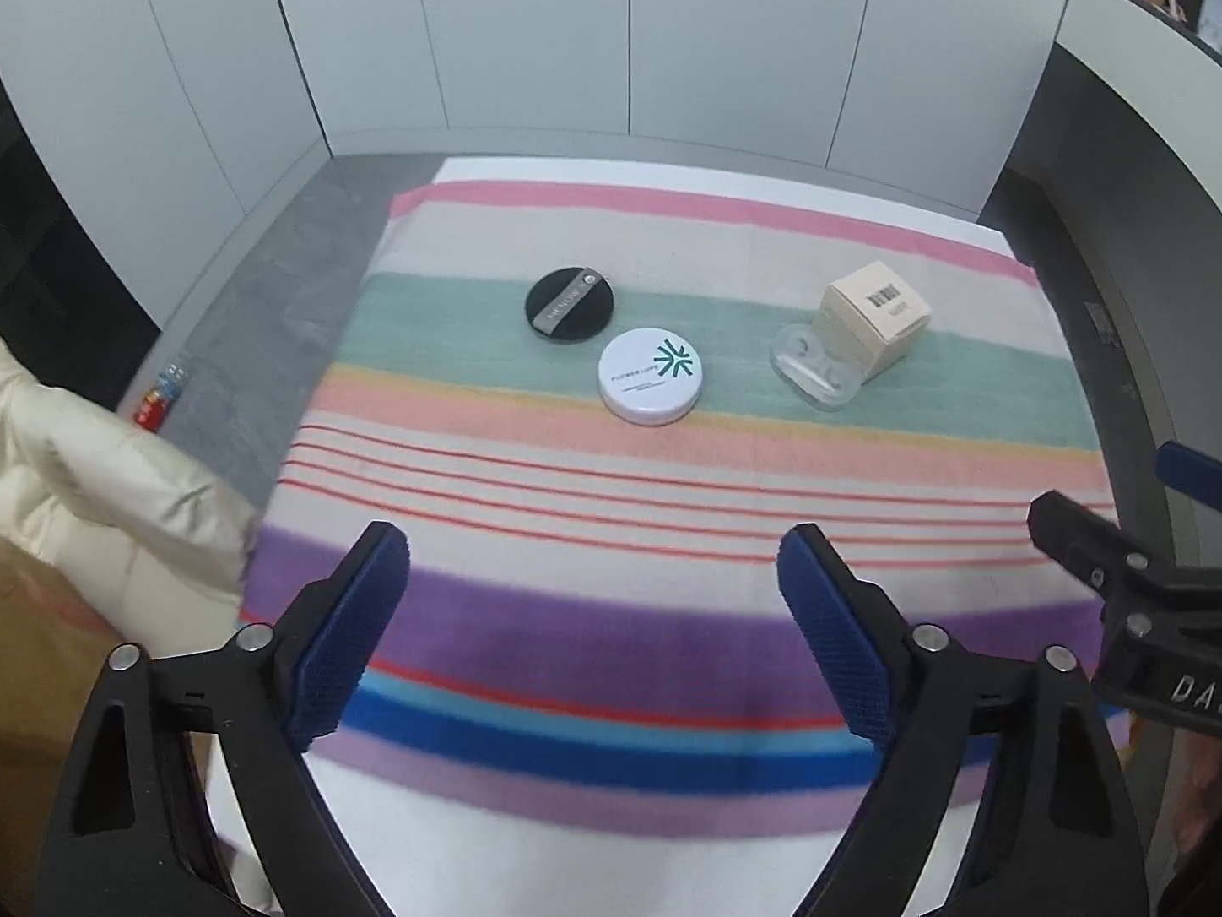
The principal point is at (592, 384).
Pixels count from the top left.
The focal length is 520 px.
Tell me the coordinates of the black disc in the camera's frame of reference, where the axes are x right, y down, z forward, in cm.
(-1.4, -5.0, 30.6)
